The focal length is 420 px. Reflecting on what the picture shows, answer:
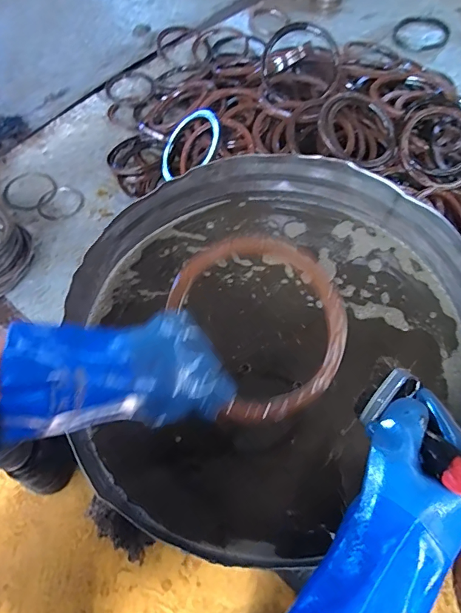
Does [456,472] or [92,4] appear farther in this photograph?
[92,4]

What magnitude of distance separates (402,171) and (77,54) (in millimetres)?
1169

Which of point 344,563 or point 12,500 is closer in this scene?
point 344,563

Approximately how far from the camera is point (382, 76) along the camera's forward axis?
108.7 cm

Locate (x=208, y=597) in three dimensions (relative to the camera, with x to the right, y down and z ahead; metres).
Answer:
(-0.037, 0.494, 0.718)

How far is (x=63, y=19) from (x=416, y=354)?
5.638ft

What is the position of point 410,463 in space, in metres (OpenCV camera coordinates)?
(0.134, 0.117, 0.314)

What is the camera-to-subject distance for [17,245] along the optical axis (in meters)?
0.925

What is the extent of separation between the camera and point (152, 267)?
67.5 centimetres

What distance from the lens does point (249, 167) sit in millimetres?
678

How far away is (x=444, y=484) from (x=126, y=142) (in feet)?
3.719

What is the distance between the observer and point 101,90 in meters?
1.270

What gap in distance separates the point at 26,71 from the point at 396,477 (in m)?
1.623

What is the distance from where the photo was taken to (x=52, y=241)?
1052 mm

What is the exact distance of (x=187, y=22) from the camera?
61.68 inches

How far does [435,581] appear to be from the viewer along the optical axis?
0.927 ft

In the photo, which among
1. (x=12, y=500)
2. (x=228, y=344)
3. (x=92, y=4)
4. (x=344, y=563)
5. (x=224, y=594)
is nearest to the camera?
(x=344, y=563)

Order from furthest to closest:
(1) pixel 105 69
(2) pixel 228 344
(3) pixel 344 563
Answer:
(1) pixel 105 69 > (2) pixel 228 344 > (3) pixel 344 563

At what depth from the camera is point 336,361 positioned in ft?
1.492

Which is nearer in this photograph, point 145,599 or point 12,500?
point 145,599

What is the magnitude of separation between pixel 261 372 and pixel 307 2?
1618 mm

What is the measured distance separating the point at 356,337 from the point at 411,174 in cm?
54.4

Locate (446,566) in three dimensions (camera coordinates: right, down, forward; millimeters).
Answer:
(146, 176, 284)
